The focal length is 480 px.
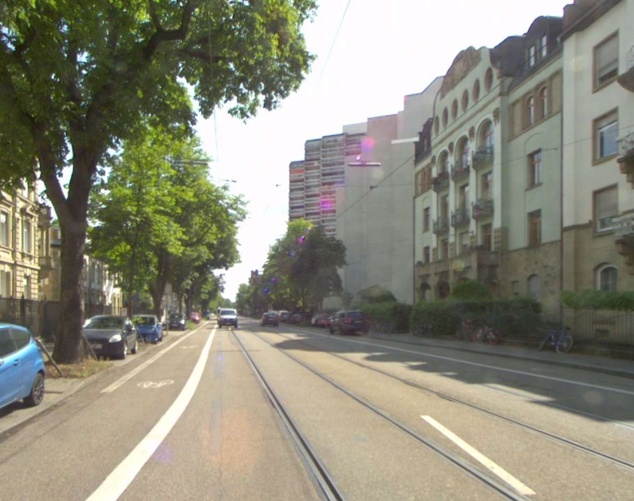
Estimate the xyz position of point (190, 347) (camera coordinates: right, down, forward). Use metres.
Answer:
(-6.06, 4.57, 21.84)

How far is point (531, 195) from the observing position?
3089 cm

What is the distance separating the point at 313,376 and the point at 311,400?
11.1ft

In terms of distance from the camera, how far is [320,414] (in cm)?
745

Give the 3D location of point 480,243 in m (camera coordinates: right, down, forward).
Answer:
(10.80, -0.25, 35.31)

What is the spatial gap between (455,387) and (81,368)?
8961mm

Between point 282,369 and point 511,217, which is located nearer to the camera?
point 282,369

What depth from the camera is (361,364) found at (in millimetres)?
14870

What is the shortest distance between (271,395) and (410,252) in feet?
149

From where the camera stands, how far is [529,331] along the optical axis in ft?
81.2

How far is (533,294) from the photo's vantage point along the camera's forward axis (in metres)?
30.2

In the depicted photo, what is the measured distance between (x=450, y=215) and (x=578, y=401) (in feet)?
103

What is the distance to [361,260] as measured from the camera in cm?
7498

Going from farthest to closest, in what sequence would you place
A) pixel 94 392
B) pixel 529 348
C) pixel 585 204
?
pixel 585 204
pixel 529 348
pixel 94 392

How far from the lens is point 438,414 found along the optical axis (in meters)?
7.67

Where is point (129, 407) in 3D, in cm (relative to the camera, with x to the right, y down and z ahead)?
(-340, 281, 801)

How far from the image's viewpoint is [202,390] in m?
9.62

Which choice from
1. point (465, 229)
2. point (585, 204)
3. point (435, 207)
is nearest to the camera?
point (585, 204)

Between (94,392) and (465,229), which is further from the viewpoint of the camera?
(465,229)

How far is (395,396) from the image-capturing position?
9244 millimetres

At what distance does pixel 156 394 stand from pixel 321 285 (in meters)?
49.4

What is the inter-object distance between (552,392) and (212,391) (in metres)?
7.06

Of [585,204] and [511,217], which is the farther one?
[511,217]
